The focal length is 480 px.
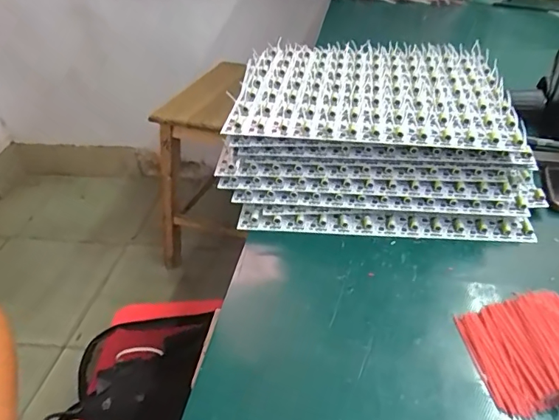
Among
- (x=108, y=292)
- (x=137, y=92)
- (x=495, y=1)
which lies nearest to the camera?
(x=495, y=1)

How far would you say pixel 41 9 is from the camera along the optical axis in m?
1.542

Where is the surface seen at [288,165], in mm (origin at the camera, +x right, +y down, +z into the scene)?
(10, -44, 481)

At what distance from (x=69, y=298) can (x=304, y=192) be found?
112.9 cm

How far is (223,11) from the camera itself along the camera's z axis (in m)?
1.361

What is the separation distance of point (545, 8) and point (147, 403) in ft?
3.204

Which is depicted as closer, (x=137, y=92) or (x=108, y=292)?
(x=108, y=292)

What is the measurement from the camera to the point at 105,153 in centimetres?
179.2

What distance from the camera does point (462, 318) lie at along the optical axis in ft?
1.214

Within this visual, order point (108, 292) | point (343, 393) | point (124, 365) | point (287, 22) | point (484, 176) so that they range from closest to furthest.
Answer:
point (343, 393), point (484, 176), point (124, 365), point (287, 22), point (108, 292)

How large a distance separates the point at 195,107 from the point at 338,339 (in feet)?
2.863

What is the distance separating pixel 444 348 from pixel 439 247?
0.380 ft

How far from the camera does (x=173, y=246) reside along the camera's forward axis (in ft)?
4.664

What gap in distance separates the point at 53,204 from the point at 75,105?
1.176 feet

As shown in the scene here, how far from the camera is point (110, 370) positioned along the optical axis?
69.3cm

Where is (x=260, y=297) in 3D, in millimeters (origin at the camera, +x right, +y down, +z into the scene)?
(-16, 75, 408)

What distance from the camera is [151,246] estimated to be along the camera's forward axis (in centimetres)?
149.3

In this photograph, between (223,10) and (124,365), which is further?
(223,10)

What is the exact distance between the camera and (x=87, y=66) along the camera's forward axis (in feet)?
5.331

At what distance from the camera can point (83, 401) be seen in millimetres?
673

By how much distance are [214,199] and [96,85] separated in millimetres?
671

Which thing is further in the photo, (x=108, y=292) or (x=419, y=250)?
(x=108, y=292)

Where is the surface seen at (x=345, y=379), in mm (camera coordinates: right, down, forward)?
(48, 123, 338)
